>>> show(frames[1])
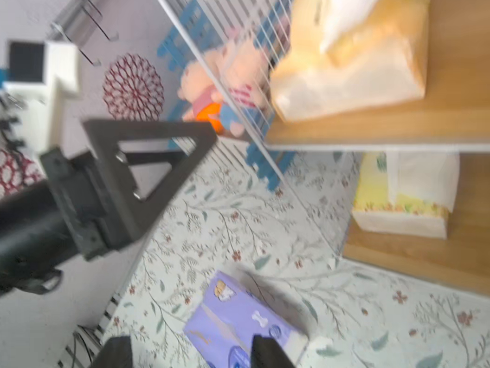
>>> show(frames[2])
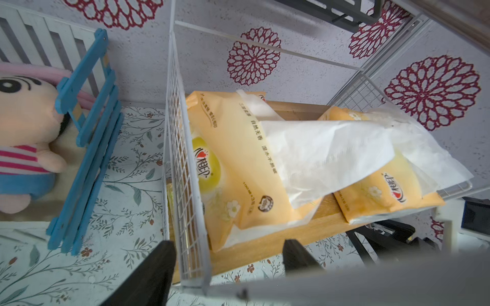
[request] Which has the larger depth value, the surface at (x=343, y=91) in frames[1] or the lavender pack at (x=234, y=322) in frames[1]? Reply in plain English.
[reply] Comparing the surface at (x=343, y=91) in frames[1] with the lavender pack at (x=234, y=322) in frames[1], the object at greater depth is the lavender pack at (x=234, y=322) in frames[1].
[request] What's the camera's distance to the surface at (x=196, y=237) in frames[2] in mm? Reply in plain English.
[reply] The surface at (x=196, y=237) in frames[2] lies at roughly 82 mm from the camera.
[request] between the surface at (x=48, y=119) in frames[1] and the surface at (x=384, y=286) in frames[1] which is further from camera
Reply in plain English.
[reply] Between the surface at (x=48, y=119) in frames[1] and the surface at (x=384, y=286) in frames[1], the one lying at greater depth is the surface at (x=384, y=286) in frames[1].
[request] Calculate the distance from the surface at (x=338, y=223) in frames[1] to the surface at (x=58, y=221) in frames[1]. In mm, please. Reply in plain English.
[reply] The estimated distance from the surface at (x=58, y=221) in frames[1] to the surface at (x=338, y=223) in frames[1] is 401 mm.
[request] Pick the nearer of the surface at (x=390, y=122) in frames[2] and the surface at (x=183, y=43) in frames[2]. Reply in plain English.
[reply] Of the surface at (x=390, y=122) in frames[2] and the surface at (x=183, y=43) in frames[2], the camera is closer to the surface at (x=390, y=122) in frames[2].
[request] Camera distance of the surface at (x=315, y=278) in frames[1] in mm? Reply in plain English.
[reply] The surface at (x=315, y=278) in frames[1] is at a depth of 465 mm.
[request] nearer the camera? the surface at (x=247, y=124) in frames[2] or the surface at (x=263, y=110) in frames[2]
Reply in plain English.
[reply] Of the two, the surface at (x=247, y=124) in frames[2] and the surface at (x=263, y=110) in frames[2], the one nearest the camera is the surface at (x=247, y=124) in frames[2].
